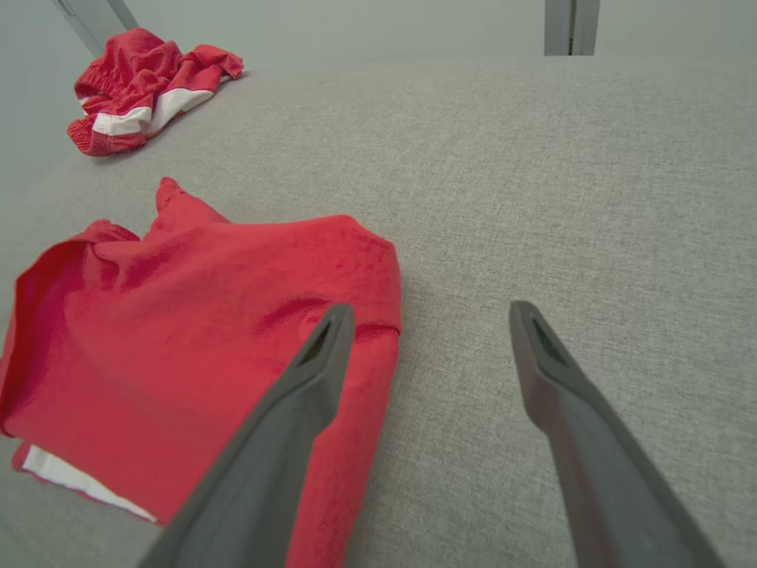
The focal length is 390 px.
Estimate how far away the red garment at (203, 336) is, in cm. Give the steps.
True size ≈ 12.7 cm
Endpoints: (145, 509), (242, 225)
Apparent size = sqrt((242 - 145)^2 + (509 - 225)^2) = 300 px
Depth = focal length * true size / apparent size = 390 * 12.7 / 300 = 16.5 cm
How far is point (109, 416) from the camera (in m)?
0.175
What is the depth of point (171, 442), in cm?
16.3
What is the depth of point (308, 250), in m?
0.164
